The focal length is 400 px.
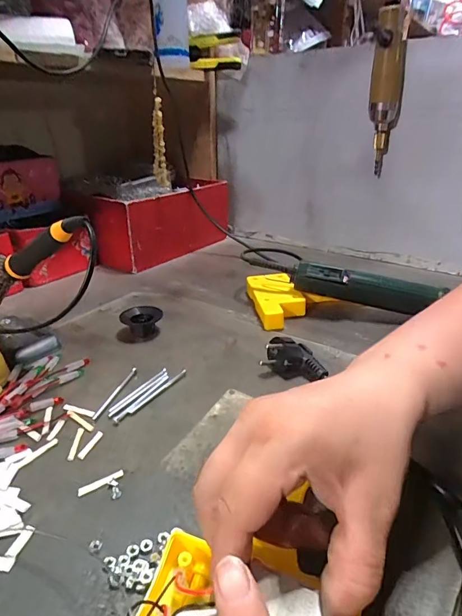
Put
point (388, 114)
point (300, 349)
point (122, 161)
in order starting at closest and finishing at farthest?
1. point (300, 349)
2. point (388, 114)
3. point (122, 161)

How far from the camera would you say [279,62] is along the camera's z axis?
0.713 meters

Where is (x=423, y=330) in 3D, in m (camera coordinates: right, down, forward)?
(0.114, 0.013, 0.239)

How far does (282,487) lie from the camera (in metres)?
0.164

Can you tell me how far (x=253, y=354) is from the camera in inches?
16.94

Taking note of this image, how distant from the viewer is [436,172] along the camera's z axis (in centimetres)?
68.2

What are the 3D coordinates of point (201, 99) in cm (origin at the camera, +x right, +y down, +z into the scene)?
(-5.6, -39.4, 76.1)

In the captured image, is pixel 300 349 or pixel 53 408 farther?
pixel 300 349

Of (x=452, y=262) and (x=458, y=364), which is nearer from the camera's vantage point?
(x=458, y=364)

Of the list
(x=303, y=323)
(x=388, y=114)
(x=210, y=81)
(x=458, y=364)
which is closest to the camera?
(x=458, y=364)

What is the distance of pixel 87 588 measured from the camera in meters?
0.217

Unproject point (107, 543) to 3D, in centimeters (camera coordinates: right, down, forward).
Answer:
(-7.2, 13.8, 23.7)

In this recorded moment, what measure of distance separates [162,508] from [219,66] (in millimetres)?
748

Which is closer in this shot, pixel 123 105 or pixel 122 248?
pixel 122 248

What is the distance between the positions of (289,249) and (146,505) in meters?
0.625

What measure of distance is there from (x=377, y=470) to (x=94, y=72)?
0.822 meters

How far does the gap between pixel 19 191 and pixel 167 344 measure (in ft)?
1.314

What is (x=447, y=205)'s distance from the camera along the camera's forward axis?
28.15 inches

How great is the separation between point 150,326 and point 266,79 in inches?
21.04

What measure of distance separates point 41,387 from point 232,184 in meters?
0.602

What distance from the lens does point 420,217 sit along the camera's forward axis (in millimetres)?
748

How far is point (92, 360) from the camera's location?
414 mm

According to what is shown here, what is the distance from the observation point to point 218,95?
0.763 meters
